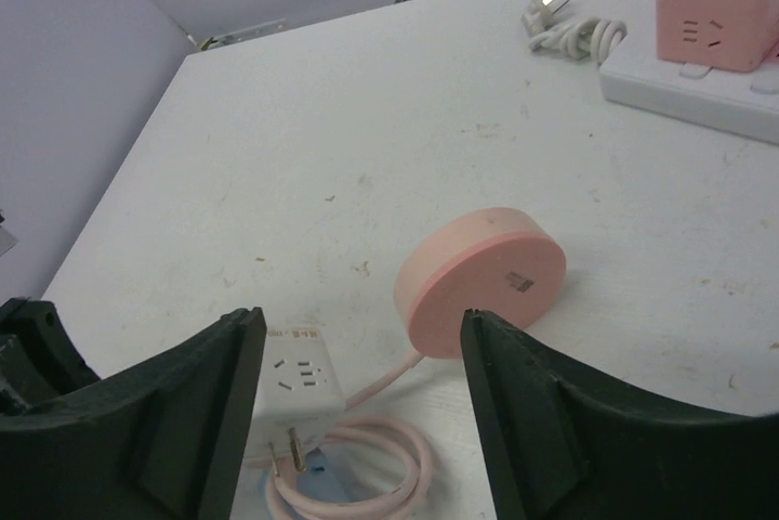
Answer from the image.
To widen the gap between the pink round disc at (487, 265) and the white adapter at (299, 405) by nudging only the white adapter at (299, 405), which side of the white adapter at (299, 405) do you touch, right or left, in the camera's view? right
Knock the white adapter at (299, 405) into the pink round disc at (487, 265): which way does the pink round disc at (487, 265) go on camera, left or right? right
